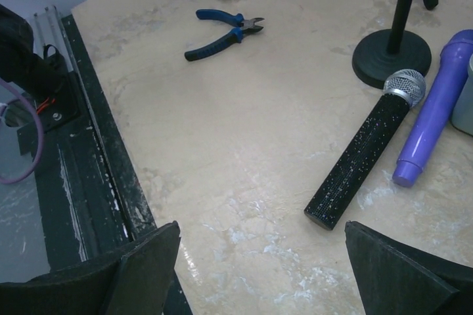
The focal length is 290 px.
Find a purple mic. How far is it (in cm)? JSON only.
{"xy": [459, 48], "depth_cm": 36.4}
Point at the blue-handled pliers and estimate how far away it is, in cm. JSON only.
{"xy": [246, 27], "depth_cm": 49.9}
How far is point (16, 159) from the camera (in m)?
0.482
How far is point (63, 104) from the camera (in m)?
0.514
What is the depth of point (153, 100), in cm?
49.0
